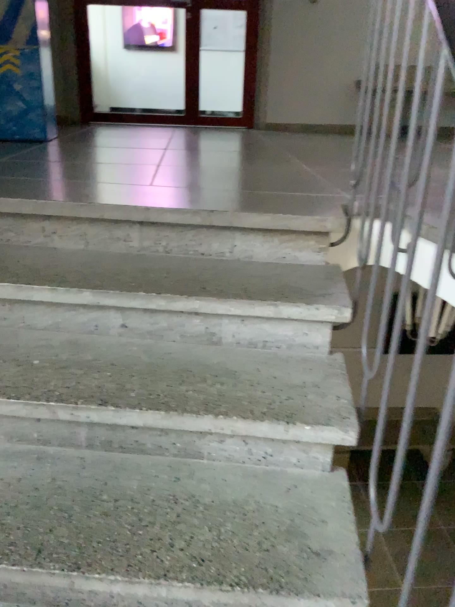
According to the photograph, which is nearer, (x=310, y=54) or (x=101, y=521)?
(x=101, y=521)

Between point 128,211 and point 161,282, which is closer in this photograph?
point 161,282

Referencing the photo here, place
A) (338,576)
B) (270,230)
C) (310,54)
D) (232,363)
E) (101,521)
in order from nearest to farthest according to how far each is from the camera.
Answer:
(338,576), (101,521), (232,363), (270,230), (310,54)

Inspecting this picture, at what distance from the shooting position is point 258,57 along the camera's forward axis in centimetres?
472

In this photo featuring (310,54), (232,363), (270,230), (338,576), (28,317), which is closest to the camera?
(338,576)

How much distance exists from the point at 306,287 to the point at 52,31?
3.17 m

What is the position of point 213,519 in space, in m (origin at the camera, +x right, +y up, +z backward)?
(-0.03, -0.47, -1.08)

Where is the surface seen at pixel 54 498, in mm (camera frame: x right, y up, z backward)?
(-381, -444, -1119)

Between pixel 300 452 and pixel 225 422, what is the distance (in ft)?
0.68

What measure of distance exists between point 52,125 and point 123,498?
270 cm

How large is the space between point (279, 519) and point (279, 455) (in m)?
0.17

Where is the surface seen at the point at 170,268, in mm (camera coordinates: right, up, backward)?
(-175, 91, -1587)

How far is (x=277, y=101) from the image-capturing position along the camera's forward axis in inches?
191

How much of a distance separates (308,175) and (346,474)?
4.77 ft

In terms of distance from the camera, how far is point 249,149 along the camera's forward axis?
3.31 meters

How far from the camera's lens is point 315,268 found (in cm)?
158

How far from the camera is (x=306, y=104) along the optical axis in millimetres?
4855

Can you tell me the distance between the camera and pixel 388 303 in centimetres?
105

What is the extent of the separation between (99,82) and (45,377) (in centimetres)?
426

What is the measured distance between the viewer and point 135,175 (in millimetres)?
2188

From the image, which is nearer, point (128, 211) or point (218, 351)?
point (218, 351)

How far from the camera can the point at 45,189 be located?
6.27ft

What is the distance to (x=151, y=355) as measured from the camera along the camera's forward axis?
1.39 m
